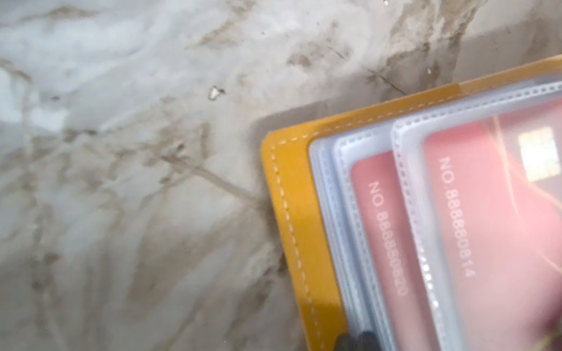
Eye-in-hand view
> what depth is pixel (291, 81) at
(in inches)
About 4.3 inches
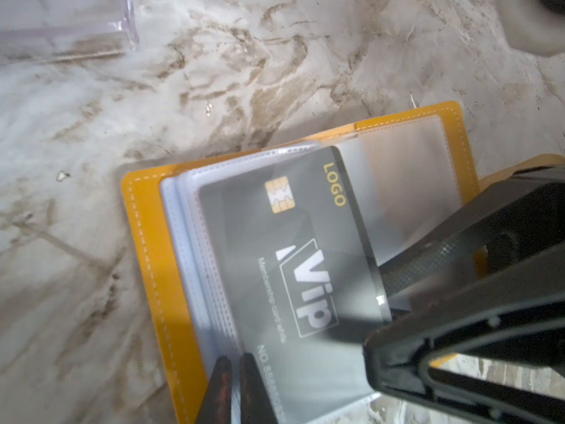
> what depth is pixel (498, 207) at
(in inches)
About 4.3 inches
